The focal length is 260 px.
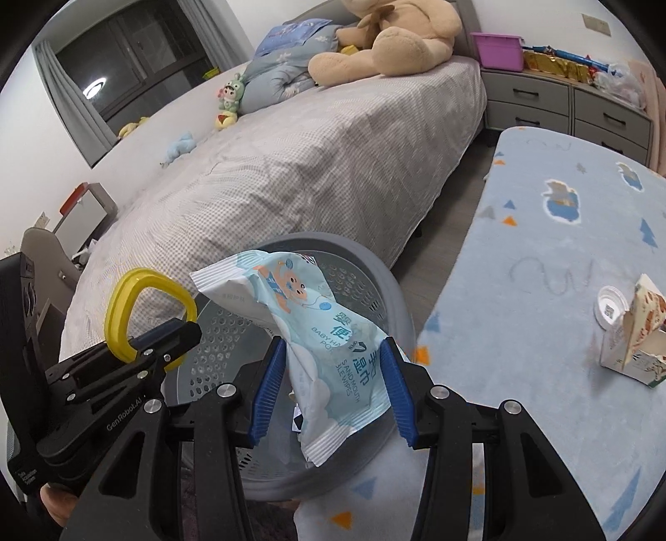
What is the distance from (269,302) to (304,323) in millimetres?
19

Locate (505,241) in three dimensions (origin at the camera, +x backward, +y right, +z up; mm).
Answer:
(-206, 167, 36)

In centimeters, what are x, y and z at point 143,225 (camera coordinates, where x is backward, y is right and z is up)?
(-48.6, -46.0, 12.8)

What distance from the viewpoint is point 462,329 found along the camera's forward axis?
17.6 cm

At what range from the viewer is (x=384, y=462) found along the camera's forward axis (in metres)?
0.14

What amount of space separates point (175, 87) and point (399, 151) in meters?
2.69

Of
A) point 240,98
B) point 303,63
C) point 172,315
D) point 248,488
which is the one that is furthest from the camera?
point 240,98

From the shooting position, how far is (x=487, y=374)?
14.8 cm

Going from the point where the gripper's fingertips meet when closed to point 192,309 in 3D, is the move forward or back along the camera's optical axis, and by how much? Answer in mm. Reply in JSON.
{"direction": "forward", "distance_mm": 47}

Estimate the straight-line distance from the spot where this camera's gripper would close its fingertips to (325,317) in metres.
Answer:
0.02

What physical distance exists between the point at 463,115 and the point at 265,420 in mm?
1033

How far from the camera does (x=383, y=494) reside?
0.397 ft

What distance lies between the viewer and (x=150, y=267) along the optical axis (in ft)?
1.04

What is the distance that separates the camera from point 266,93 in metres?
1.06

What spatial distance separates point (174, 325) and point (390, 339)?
0.485ft

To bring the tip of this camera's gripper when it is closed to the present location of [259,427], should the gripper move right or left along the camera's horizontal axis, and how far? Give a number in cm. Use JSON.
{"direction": "left", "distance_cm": 2.4}

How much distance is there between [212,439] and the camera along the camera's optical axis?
0.172 feet

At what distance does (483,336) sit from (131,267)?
505mm

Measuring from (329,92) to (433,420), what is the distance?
38.52 inches

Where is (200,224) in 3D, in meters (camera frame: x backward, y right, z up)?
(-0.348, -0.204, 0.082)

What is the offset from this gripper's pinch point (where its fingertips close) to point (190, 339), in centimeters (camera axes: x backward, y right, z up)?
(-2.6, -10.2, -0.6)

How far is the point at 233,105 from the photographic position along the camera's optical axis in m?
1.23

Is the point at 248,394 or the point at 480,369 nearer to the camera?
the point at 248,394

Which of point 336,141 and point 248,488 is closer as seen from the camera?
point 248,488

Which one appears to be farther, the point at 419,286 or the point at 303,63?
the point at 303,63

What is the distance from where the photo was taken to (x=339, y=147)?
434mm

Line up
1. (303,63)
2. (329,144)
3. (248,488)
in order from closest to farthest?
(248,488)
(329,144)
(303,63)
